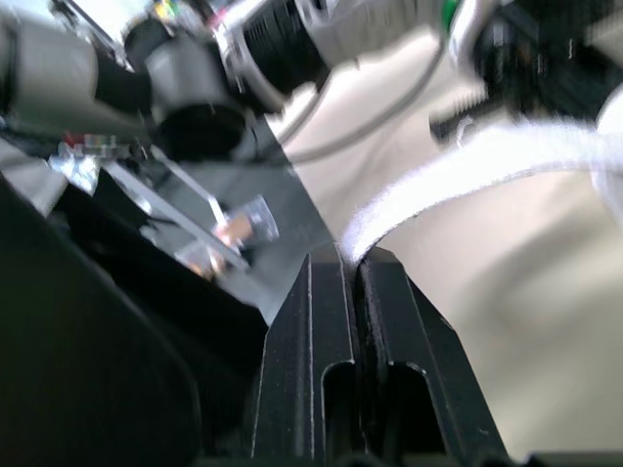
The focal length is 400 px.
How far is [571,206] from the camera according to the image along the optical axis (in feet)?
0.662

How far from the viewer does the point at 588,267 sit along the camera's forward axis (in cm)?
18.0

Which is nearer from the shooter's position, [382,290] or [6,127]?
[382,290]

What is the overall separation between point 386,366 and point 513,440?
0.444 feet

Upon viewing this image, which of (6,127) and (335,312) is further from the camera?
(6,127)

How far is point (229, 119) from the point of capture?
0.870ft

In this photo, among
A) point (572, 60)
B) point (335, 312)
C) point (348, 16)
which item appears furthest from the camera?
point (348, 16)

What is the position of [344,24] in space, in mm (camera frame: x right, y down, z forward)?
(19, -120, 228)

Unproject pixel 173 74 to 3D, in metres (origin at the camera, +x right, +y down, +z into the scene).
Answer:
(-0.088, -0.101, 0.255)

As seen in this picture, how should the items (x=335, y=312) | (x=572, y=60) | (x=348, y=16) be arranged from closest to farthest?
(x=335, y=312)
(x=572, y=60)
(x=348, y=16)

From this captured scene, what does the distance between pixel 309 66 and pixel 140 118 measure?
0.117 meters

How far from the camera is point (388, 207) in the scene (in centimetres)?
8.1

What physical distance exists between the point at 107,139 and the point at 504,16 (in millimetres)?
244

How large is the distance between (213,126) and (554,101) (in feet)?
0.646

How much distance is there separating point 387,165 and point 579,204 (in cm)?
14.3

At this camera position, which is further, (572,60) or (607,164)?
(572,60)

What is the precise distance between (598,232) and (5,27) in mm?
336

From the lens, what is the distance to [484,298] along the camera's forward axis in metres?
0.201

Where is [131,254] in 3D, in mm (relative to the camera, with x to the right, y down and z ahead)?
(-388, 45, 864)

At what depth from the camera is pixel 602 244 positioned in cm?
18.2

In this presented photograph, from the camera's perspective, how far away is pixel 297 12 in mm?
229

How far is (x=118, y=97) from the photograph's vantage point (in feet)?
0.846

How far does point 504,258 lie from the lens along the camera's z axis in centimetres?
20.8
